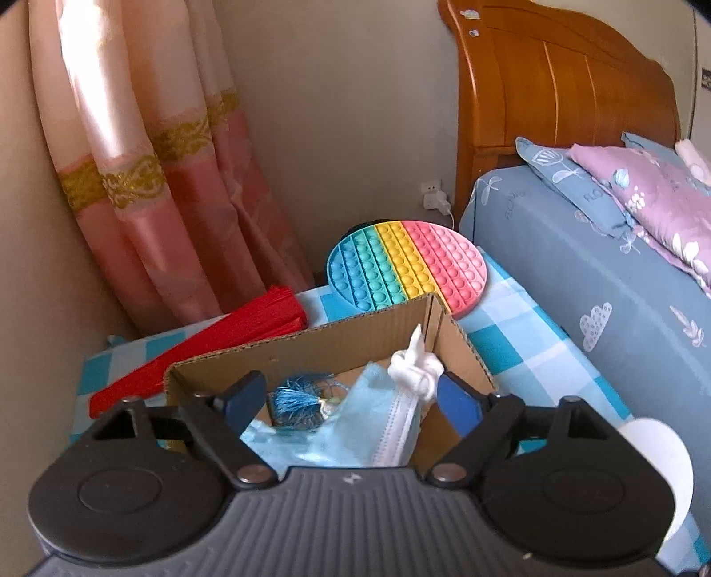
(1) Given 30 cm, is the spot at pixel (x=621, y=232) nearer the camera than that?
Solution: No
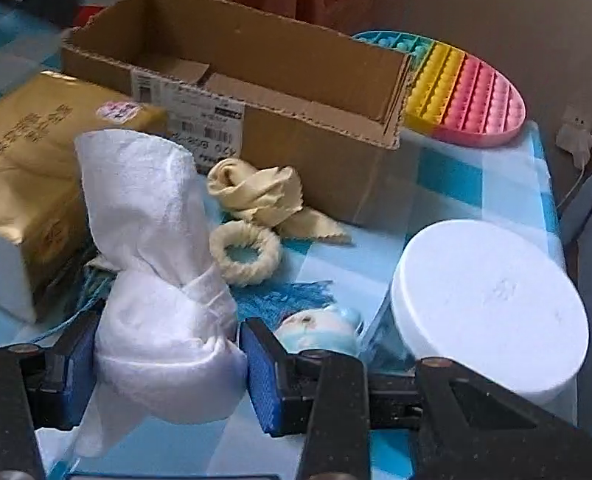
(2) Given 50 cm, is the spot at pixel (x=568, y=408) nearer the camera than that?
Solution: Yes
